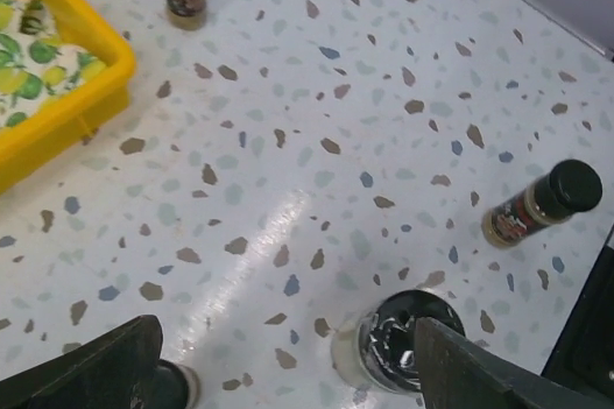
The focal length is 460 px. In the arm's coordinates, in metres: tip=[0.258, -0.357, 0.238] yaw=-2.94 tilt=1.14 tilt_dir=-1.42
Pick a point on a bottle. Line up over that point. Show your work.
Bottle: at (569, 190)
Spot straight below the gripper: (265, 365)
Error right in the picture ≈ 0.208 m
Error up in the picture ≈ 0.117 m
Picture right, in the arm's axes = (cos(yaw), sin(yaw)) = (cos(-2.94), sin(-2.94)) = (-0.980, -0.200)
Picture up, in the arm's axes = (-sin(yaw), cos(yaw)) = (0.200, -0.980)
Move = error right × picture right + error up × picture up = 0.208 × (-0.980, -0.200) + 0.117 × (0.200, -0.980) = (-0.180, -0.156) m
Target = tip + move = (0.258, -0.357) + (-0.180, -0.156) = (0.078, -0.513) m
Distance to move = √((-0.180)² + (-0.156)²) = 0.238 m
Lined up before the move (within 0.02 m)? 0.238 ≥ 0.02, so no
